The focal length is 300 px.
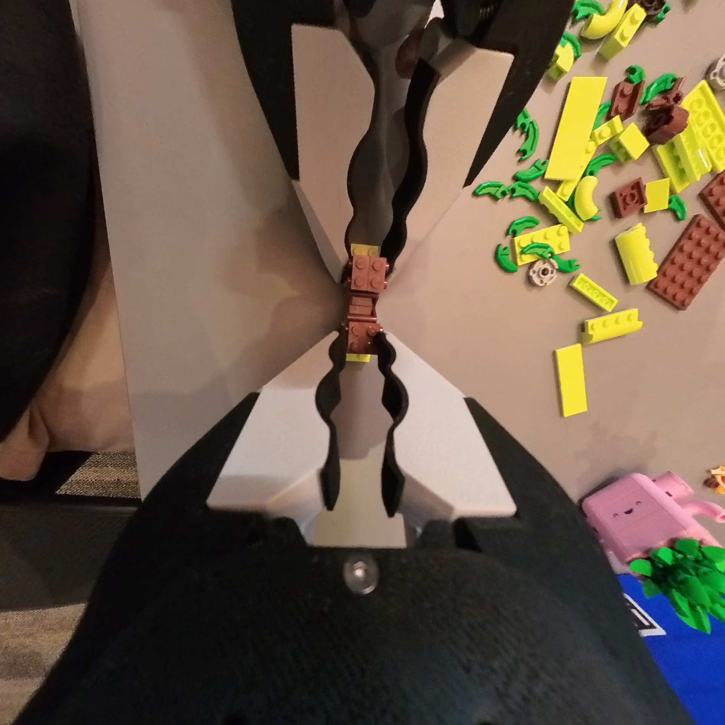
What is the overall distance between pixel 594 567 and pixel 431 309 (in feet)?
0.483

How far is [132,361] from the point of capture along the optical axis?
0.175 m

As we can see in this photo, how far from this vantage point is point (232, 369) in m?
0.182

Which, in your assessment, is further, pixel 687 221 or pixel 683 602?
pixel 687 221

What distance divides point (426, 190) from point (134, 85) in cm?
15.0

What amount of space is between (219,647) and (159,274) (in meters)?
0.176

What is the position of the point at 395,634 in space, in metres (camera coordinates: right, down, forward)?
(0.005, 0.039, 0.043)

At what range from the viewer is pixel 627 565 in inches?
7.24

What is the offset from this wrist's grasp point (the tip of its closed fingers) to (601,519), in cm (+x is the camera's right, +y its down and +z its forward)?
(16.2, 12.1, 5.3)

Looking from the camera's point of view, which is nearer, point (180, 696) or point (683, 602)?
point (180, 696)

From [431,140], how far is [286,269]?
96 mm

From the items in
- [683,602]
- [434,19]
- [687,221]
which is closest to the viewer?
[434,19]

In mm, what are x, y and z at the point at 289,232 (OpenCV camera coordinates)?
(-40, -71, 167)

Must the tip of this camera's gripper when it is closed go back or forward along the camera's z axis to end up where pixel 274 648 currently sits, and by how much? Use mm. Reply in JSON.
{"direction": "back", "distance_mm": 111}

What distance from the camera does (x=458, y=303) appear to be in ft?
0.607

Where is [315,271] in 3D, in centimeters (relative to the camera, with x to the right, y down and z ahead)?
(-2.7, -5.2, 17.3)

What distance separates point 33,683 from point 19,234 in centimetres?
174.1

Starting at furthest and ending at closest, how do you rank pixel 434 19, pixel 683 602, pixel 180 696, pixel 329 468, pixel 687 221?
pixel 687 221, pixel 683 602, pixel 434 19, pixel 329 468, pixel 180 696

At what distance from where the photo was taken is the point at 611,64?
6.36 inches

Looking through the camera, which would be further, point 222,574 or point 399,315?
point 399,315

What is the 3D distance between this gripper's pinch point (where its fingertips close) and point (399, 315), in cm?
4.0

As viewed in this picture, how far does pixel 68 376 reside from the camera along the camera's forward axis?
20.7 cm

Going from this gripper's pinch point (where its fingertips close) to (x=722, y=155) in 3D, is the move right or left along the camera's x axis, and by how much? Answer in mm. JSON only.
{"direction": "right", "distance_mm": 207}

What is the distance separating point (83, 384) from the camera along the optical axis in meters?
0.211

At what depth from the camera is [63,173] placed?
0.136m

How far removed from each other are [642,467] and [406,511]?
0.252 meters

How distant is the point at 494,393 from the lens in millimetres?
201
